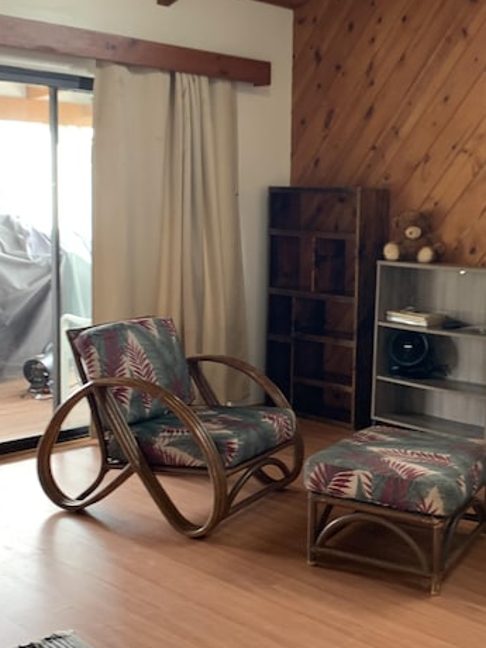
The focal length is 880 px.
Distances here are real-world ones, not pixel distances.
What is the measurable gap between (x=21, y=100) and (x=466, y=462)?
2.98 m

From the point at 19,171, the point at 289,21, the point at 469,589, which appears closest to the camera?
the point at 469,589

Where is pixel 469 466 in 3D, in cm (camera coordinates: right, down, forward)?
(83, 53, 318)

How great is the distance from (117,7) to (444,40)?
183 cm

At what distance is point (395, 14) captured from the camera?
203 inches

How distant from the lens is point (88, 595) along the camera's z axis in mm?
3044

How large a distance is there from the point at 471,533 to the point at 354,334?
1907 mm

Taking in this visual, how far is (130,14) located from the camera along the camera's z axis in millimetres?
4901

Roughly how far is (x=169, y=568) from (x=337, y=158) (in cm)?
318

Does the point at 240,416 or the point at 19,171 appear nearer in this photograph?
the point at 240,416

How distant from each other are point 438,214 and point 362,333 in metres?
0.83

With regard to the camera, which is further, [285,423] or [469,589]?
[285,423]

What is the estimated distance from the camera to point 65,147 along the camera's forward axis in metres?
4.87

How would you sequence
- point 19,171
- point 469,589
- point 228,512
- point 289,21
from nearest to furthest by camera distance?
point 469,589 → point 228,512 → point 19,171 → point 289,21

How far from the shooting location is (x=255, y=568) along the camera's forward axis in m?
3.24

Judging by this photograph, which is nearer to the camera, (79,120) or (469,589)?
(469,589)

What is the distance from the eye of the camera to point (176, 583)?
3.11 meters

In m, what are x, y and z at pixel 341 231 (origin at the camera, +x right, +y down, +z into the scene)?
(0.61, -0.57, 5.37)

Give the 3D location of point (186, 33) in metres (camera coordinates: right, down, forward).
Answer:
(-0.32, -1.69, 5.18)

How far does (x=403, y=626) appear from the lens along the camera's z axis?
2.79 metres

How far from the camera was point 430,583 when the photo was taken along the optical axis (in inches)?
121

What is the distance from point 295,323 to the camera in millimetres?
5711

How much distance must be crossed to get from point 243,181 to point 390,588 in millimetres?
3172
